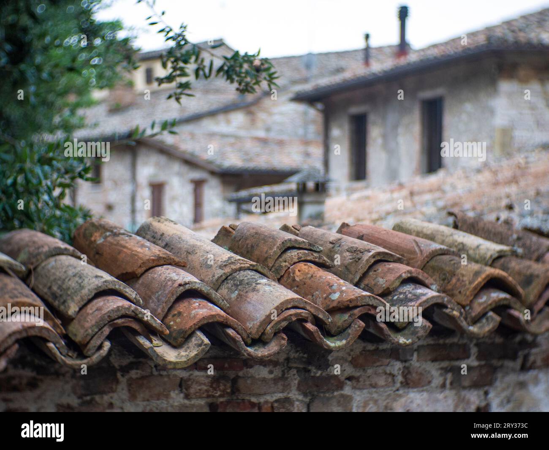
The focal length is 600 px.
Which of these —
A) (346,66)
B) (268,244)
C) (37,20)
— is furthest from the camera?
(346,66)

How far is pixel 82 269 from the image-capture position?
220 cm

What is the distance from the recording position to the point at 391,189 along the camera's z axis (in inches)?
311

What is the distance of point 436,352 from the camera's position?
2711 millimetres

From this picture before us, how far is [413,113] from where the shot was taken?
13.7m

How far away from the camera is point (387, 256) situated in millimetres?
2660

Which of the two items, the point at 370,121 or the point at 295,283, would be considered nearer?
the point at 295,283

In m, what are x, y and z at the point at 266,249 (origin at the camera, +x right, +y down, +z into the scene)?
(-0.03, 0.11, 2.58)

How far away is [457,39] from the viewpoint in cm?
1266

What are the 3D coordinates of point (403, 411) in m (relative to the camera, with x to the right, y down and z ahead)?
(0.56, 0.82, 2.62)

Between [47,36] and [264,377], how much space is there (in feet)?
14.5

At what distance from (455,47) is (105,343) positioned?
1158cm

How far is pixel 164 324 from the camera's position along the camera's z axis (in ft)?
6.85

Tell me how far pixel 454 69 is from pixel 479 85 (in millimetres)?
766

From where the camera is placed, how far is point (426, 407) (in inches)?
107

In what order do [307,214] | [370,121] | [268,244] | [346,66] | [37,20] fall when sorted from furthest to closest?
[346,66] > [370,121] > [307,214] > [37,20] > [268,244]

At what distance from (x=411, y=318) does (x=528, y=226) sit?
1877mm

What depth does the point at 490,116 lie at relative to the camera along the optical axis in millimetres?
11898

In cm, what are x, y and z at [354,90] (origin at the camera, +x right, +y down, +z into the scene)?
(201, -339, 1509)

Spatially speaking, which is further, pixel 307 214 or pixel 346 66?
pixel 346 66

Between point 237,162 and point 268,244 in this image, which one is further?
point 237,162

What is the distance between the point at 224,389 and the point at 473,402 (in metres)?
1.26

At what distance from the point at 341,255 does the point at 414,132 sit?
38.2ft
